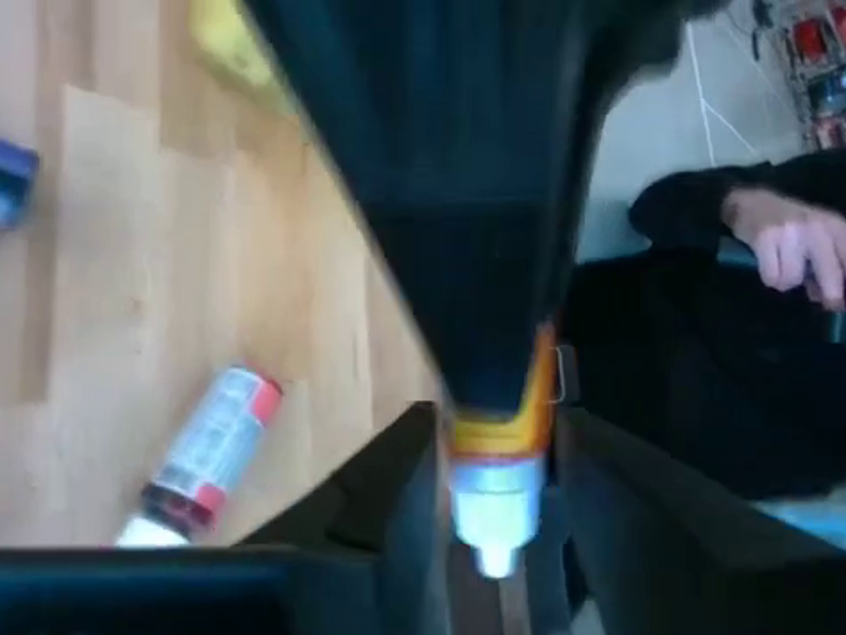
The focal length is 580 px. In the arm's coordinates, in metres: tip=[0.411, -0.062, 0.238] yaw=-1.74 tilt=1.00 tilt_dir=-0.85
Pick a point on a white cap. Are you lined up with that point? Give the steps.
White cap: at (492, 510)
Going straight down, the gripper lands at: (137, 495)
Error right in the picture ≈ -0.004 m
Error up in the picture ≈ -0.015 m
Picture right, in the arm's axes = (cos(yaw), sin(yaw)) = (cos(-1.74), sin(-1.74)) = (-0.168, -0.986)
Picture up, in the arm's axes = (-sin(yaw), cos(yaw)) = (0.986, -0.168)
Move = error right × picture right + error up × picture up = -0.004 × (-0.168, -0.986) + (-0.015) × (0.986, -0.168) = (-0.014, 0.006) m
Target = tip + move = (0.411, -0.062) + (-0.014, 0.006) = (0.397, -0.056) m
Length of the move = √((-0.014)² + 0.006²) = 0.015 m
Lined up (within 0.02 m)? 0.015 < 0.02, so yes
